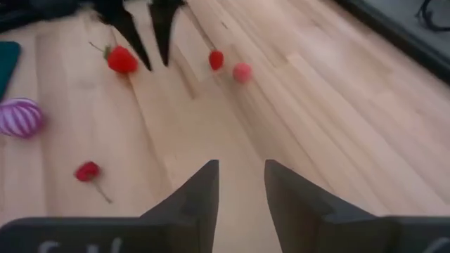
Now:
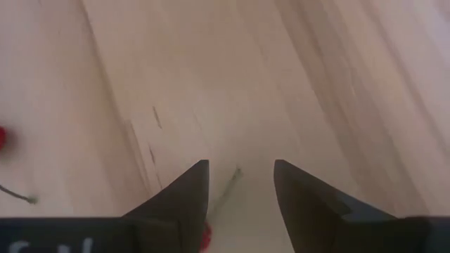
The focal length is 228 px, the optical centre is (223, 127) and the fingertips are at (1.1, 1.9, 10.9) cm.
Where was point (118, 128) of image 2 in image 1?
[157, 164]
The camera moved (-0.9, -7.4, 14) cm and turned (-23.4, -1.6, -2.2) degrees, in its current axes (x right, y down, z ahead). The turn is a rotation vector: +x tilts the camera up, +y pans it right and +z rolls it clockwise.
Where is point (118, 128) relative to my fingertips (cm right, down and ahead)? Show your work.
In image 1: (157, 164)
Lens distortion: small
Without the rotation = (157, 164) rotated by (23.4, 1.6, 2.2) degrees = (163, 67)
Shift in y = 67 − 128 = -61 px
Pixels from centre = 67 − 127 = -60 px
Depth = (focal length × move down − pixels from centre × move ahead) ÷ shift = (228 × (-7.4) − (-60) × 14) ÷ (-61) = (-1687.2 − (-840)) ÷ (-61) = -847.2 ÷ (-61) = 13.9 cm
Right of the camera = (x − centre x) × depth ÷ focal length = (118 − 223) × 13.9 ÷ 228 = -6.4 cm
Down from the camera = (y − centre y) × depth ÷ focal length = (128 − 127) × 13.9 ÷ 228 = 0.1 cm
From the fingertips = (right, down, depth) − fingertips = (-6.4, 0.1, 13.9) − (1.1, 1.9, 10.9) = (-7.5, -1.8, 3.0) cm
Between the fingers? no
